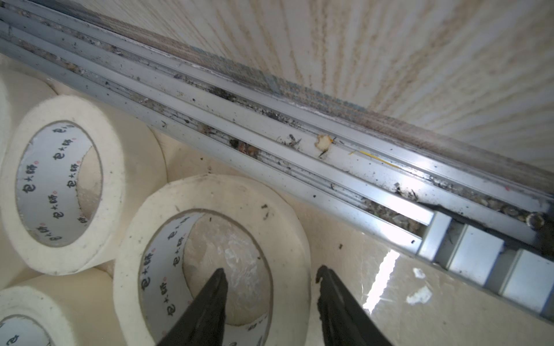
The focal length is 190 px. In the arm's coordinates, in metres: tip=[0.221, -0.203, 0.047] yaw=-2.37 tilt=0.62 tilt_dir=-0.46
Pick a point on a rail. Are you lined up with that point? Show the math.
Rail: pixel (270, 167)
Spot straight below the gripper: (274, 282)
Offset right in the image ≈ -0.016 m
Offset up in the image ≈ 0.059 m
Image right, in the arm's axes = (cos(yaw), sin(yaw)) = (cos(-2.37), sin(-2.37)) = (-0.717, -0.697)
Image up, in the arm's axes = (-sin(yaw), cos(yaw)) = (0.697, -0.717)
Move = offset right * image right + offset up * image up = -0.016 * (-0.717, -0.697) + 0.059 * (0.697, -0.717) = (0.053, -0.031) m
Goal = tip + move = (0.221, -0.203) + (0.053, -0.031) = (0.274, -0.234) m
Distance to move = sqrt(0.053^2 + (-0.031)^2) = 0.061 m
Lined up (within 0.02 m)? 0.061 >= 0.02, so no
